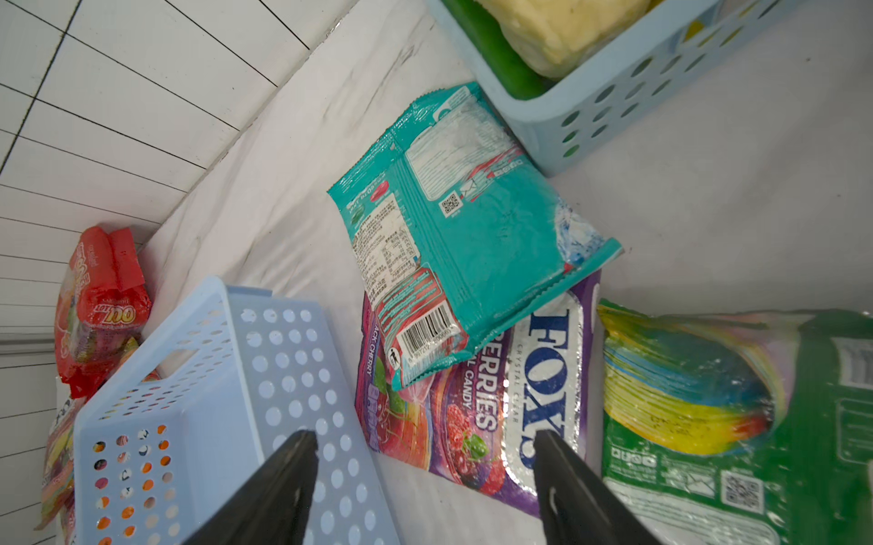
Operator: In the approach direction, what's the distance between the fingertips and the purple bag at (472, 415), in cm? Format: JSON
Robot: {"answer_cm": 5.5}
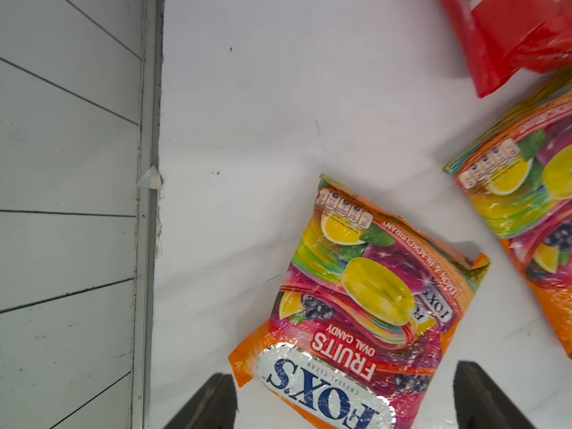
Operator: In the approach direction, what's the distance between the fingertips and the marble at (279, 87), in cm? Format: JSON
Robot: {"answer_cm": 18.9}
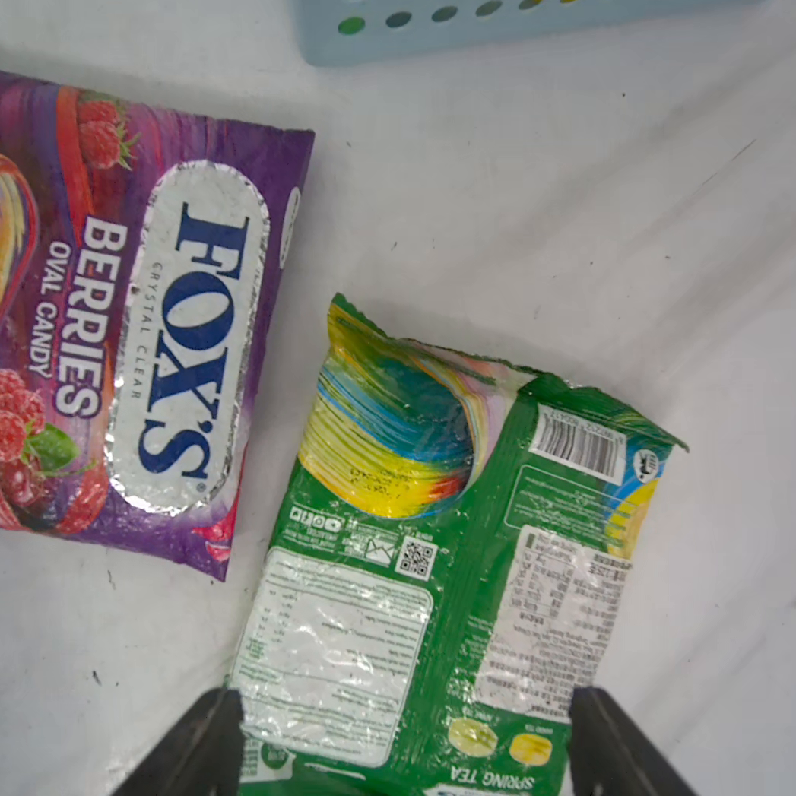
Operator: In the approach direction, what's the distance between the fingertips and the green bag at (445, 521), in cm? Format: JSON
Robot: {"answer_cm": 7.8}
